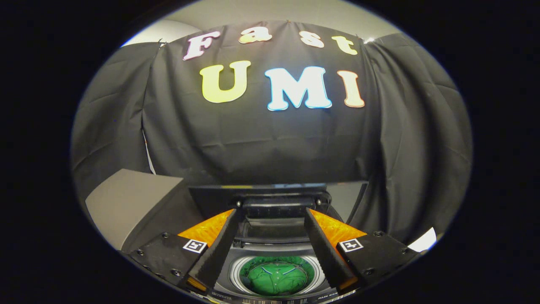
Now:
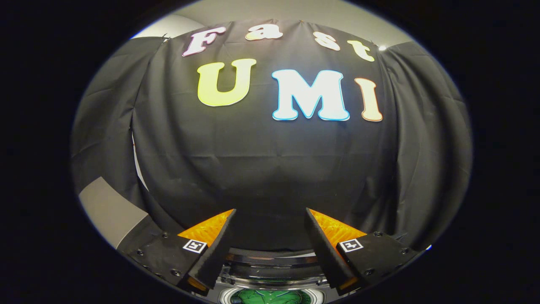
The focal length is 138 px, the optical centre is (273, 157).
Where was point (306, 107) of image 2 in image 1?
[294, 98]
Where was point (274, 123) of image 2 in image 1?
[269, 113]
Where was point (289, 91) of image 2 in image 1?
[280, 87]
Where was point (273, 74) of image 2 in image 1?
[266, 73]
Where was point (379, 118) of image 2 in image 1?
[362, 104]
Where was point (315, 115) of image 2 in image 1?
[302, 105]
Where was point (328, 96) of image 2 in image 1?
[313, 88]
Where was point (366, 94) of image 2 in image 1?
[348, 84]
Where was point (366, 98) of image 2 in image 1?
[348, 87]
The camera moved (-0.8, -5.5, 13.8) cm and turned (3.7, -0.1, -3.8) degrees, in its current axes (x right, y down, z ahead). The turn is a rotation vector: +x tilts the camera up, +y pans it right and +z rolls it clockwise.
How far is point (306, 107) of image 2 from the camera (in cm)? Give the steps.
Same point in image 1: (294, 98)
Lens distortion: too large to triangulate
Depth ≈ 59.8 cm
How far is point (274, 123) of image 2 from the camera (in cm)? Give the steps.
Same point in image 1: (269, 113)
Lens distortion: too large to triangulate
Depth ≈ 62.8 cm
